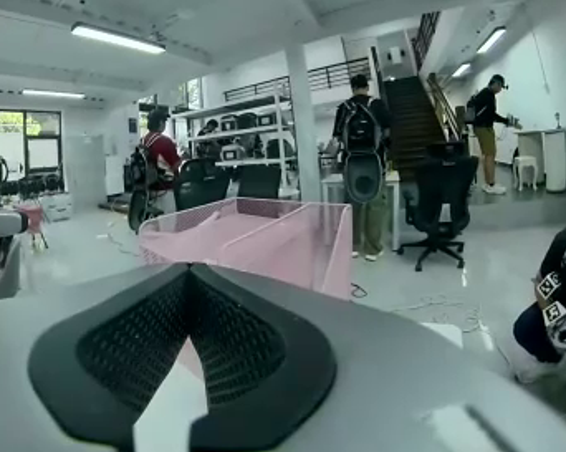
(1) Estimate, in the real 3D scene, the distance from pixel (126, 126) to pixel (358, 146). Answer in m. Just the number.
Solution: 5.08
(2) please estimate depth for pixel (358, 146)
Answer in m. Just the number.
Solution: 2.33
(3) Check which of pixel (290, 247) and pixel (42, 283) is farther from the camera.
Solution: pixel (42, 283)
